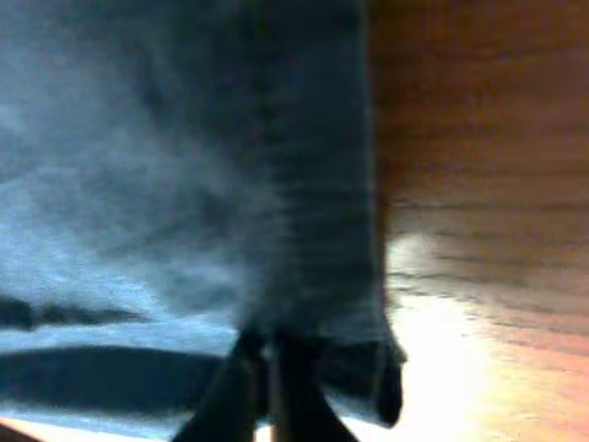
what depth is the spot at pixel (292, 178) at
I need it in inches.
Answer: The camera is 2.6 in from the spot at pixel (292, 178).
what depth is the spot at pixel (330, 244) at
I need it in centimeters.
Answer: It's roughly 7.3 cm from the lens.
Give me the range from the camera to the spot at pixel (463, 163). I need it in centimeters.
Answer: Looks like 5.5 cm.
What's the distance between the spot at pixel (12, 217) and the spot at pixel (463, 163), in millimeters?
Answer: About 102 mm, straight-line.
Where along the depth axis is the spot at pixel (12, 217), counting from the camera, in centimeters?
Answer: Somewhere near 9.5 cm.
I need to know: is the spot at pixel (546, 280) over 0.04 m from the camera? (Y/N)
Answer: Y.
